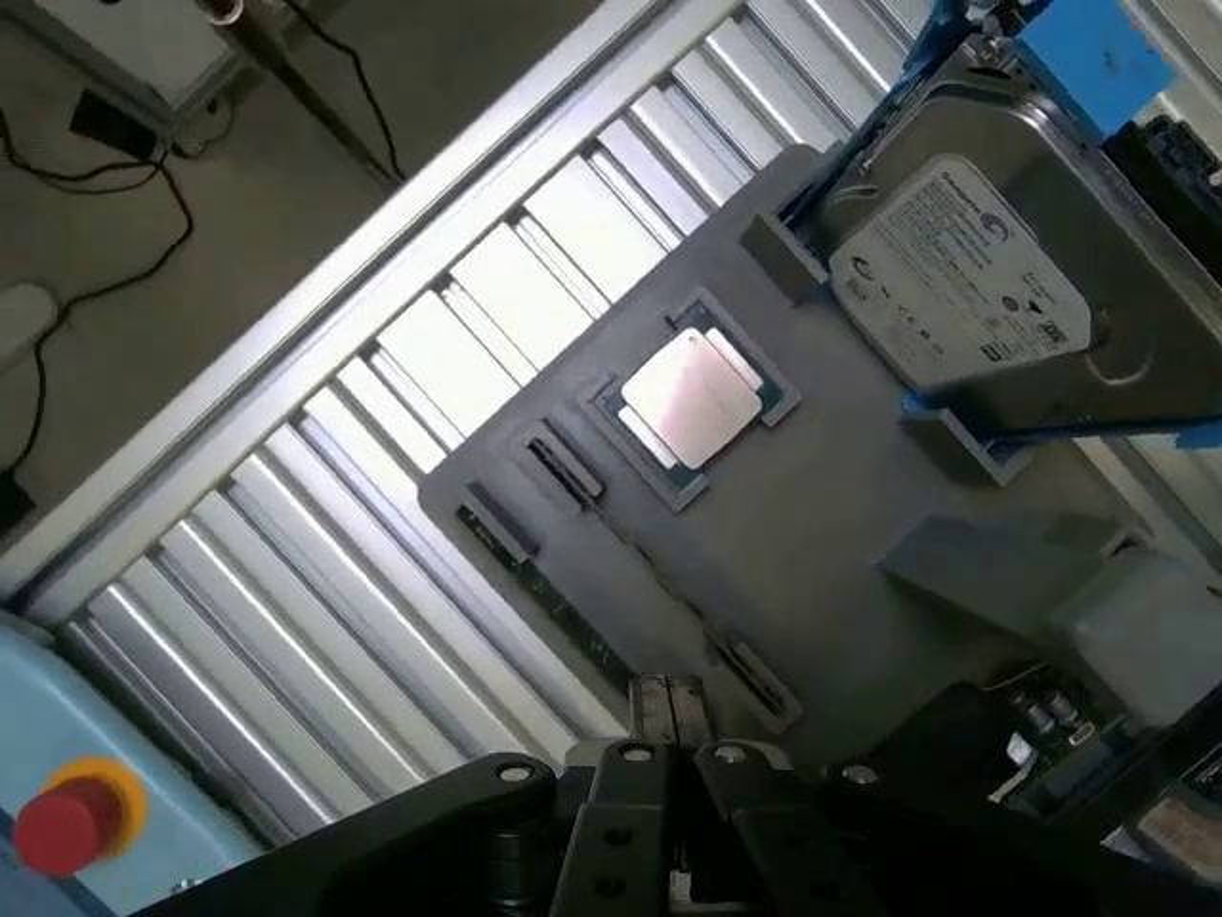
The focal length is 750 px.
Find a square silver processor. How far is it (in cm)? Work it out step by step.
Pixel: (690, 392)
Opposite edges: (656, 435), (738, 352)
Size in pixels = sqrt((738 - 656)**2 + (435 - 352)**2) = 117 px
Real size ~ 4.3 cm
Distance from the camera = focal length * real size / size in pixels = 750 * 4.3 / 117 = 27.6 cm
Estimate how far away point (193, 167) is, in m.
1.151
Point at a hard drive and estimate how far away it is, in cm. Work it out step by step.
Pixel: (990, 249)
Opposite edges: (884, 123), (1145, 427)
Size in pixels = sqrt((1145 - 884)**2 + (427 - 123)**2) = 401 px
Real size ~ 10.2 cm
Distance from the camera = focal length * real size / size in pixels = 750 * 10.2 / 401 = 19.1 cm
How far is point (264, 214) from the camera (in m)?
1.149
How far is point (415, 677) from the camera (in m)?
0.307
